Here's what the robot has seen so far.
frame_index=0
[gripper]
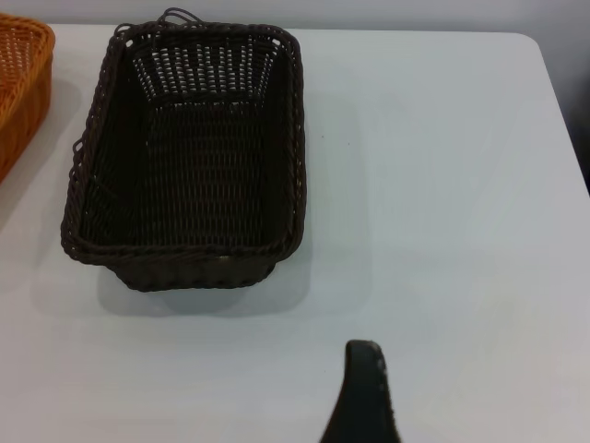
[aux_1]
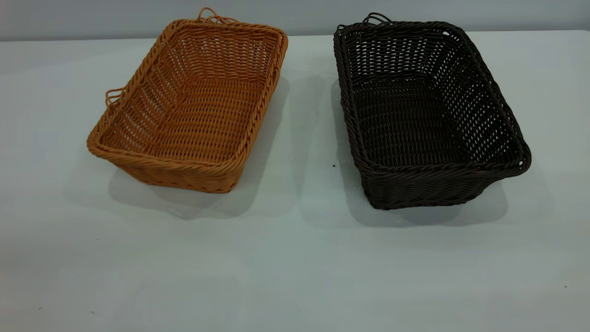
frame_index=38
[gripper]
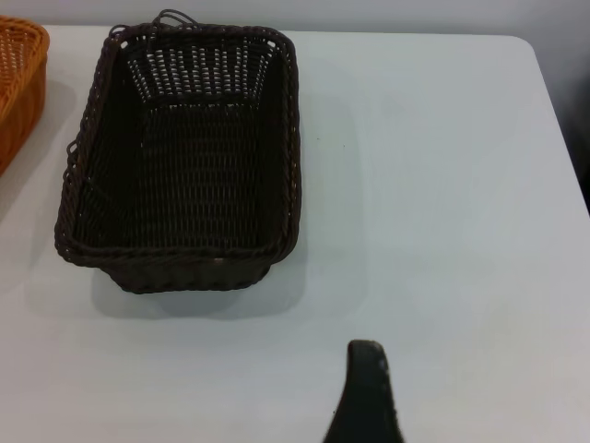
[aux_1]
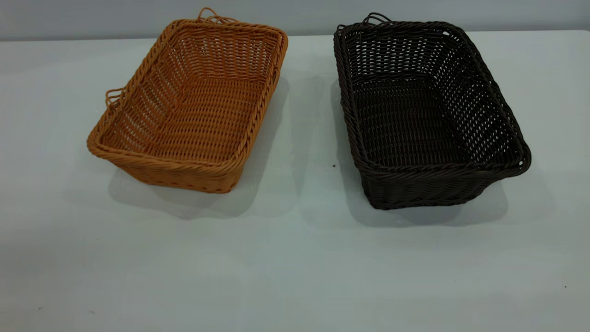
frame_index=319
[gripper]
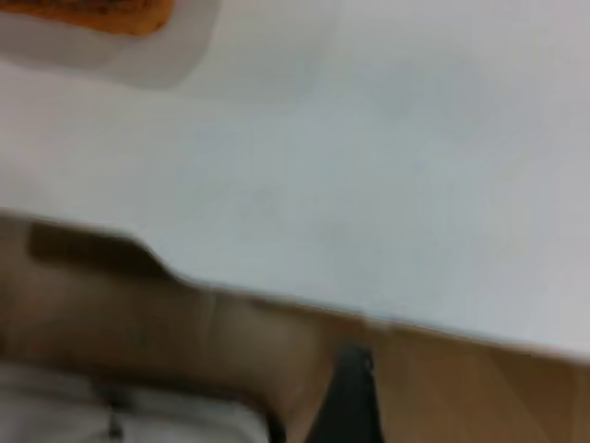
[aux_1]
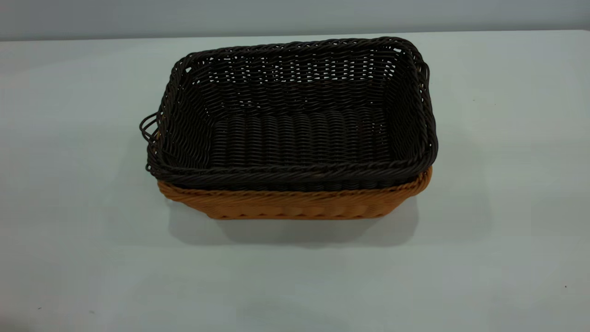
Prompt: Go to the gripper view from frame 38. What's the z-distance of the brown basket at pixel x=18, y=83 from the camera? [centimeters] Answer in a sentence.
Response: By my estimate, the brown basket at pixel x=18, y=83 is 59 centimeters from the camera.

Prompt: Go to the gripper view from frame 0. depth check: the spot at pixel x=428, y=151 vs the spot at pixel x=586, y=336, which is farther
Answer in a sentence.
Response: Out of the spot at pixel x=428, y=151 and the spot at pixel x=586, y=336, the one further from the camera is the spot at pixel x=428, y=151.

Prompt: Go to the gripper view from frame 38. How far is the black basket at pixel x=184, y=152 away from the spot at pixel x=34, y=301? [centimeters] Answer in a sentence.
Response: Taking depth into account, the black basket at pixel x=184, y=152 and the spot at pixel x=34, y=301 are 22 centimeters apart.

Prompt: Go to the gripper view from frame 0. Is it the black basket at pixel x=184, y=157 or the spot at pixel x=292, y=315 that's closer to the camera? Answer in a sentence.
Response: Weighing the black basket at pixel x=184, y=157 against the spot at pixel x=292, y=315 for camera distance, the nearer is the spot at pixel x=292, y=315.

